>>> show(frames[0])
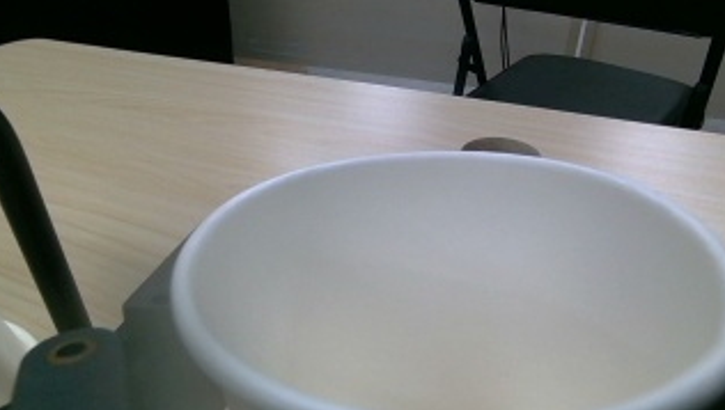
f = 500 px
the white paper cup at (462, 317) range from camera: 10 centimeters
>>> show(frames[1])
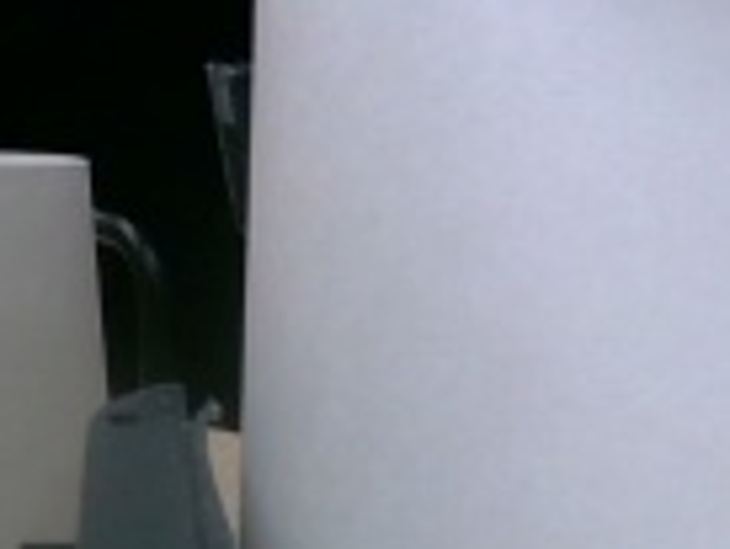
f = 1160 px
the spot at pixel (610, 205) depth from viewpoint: 8 centimeters
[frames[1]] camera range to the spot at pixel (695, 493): 7 centimeters
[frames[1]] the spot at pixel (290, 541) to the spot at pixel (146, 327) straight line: 15 centimeters
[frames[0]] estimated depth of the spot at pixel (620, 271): 8 centimeters
